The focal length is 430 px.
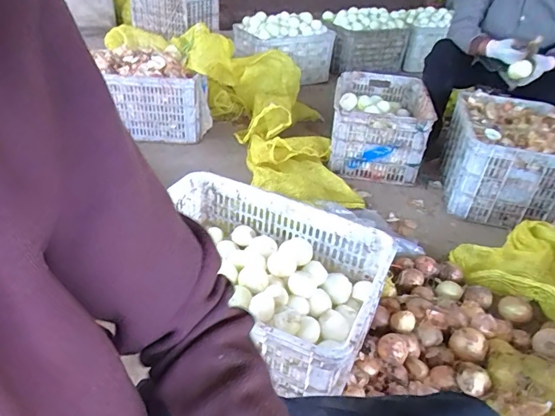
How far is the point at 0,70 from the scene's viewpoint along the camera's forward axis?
5.82 inches

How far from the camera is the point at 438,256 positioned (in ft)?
4.110

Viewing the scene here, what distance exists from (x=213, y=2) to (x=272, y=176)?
1279 mm

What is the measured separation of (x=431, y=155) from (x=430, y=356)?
3.053ft

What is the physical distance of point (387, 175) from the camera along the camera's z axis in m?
1.570

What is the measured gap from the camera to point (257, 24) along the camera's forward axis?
7.890ft

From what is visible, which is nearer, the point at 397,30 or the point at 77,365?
the point at 77,365

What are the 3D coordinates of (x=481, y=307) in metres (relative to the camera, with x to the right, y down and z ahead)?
(0.484, 0.237, 1.035)

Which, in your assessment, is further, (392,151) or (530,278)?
(392,151)

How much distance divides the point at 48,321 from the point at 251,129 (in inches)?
65.29

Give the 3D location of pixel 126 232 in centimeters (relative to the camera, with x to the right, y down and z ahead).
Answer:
(-7.7, 1.3, 21.9)

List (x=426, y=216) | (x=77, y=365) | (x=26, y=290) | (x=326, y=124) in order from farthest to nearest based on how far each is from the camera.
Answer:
(x=326, y=124) → (x=426, y=216) → (x=77, y=365) → (x=26, y=290)

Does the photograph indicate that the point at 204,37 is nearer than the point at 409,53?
Yes

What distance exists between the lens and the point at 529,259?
1.078 metres

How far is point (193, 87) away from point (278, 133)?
0.407m

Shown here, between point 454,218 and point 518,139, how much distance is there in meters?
0.304

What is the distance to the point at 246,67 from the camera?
1.959m

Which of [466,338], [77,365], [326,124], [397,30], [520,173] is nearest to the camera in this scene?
[77,365]

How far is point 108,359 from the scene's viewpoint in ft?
0.663

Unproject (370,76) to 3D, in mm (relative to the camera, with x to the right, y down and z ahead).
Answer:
(389, -550, 1804)

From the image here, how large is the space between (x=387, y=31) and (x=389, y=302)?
1.835 m

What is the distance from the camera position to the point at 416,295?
1078 mm

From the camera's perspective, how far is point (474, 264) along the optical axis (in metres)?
1.170
